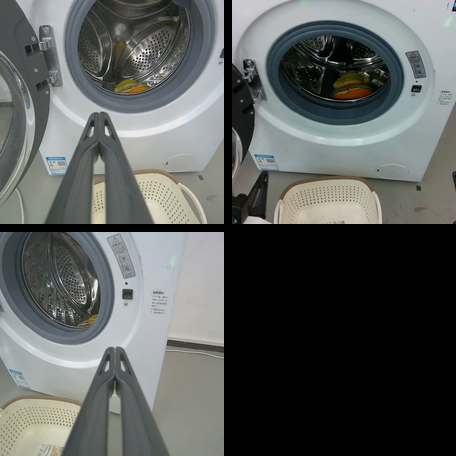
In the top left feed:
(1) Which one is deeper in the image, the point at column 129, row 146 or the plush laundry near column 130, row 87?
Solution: the plush laundry near column 130, row 87
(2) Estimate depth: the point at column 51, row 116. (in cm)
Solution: 41.7 centimeters
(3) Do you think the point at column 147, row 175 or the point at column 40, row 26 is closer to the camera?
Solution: the point at column 40, row 26
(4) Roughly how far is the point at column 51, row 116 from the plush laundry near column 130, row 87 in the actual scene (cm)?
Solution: 30.9 centimeters
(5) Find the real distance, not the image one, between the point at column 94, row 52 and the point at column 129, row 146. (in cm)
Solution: 45.8 centimeters
